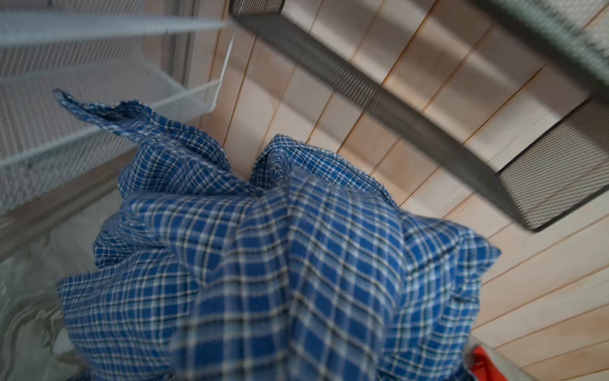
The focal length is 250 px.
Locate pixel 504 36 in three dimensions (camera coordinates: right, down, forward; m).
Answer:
(0.225, -0.162, 0.285)

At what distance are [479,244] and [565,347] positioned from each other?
2.112ft

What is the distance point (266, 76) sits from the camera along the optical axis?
0.389 meters

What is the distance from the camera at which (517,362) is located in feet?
1.663

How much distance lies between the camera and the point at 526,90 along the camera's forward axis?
30.2 cm

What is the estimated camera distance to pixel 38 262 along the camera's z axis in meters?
0.261

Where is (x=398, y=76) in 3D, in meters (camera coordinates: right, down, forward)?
(0.125, -0.140, 0.334)

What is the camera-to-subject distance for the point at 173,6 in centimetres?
33.6

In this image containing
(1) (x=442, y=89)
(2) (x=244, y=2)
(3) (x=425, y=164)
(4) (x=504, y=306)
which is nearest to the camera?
(2) (x=244, y=2)

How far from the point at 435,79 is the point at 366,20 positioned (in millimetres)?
113

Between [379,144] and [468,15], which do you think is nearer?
[468,15]

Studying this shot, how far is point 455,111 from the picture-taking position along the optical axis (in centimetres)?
33.5

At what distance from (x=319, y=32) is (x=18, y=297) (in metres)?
0.427

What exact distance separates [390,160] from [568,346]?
0.476 metres

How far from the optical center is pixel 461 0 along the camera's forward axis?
28.2 cm

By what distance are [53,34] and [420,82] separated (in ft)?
1.150

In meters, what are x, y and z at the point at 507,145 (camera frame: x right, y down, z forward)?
(0.272, -0.056, 0.335)

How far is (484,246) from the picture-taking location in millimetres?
64

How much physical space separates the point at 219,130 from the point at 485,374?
582 millimetres

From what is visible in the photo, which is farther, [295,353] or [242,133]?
[242,133]

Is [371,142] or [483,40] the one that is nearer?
[483,40]

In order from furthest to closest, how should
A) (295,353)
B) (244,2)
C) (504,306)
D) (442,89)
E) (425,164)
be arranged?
(504,306)
(425,164)
(442,89)
(244,2)
(295,353)

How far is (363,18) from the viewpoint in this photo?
12.40 inches
